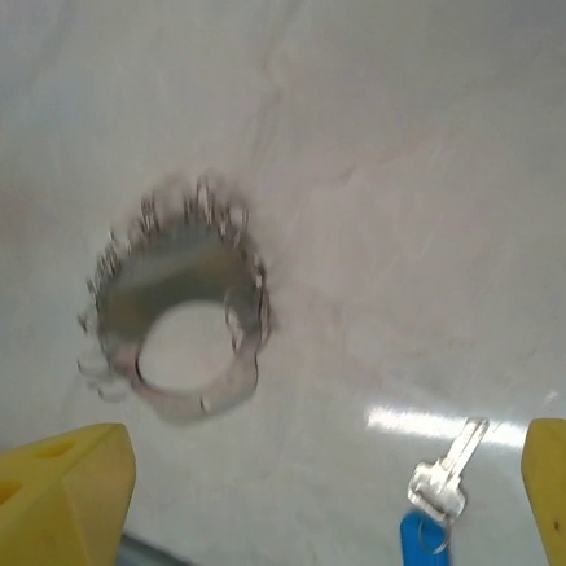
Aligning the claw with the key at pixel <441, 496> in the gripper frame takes 5.1 cm right and 11.7 cm down.
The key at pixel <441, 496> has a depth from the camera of 21.8 cm.
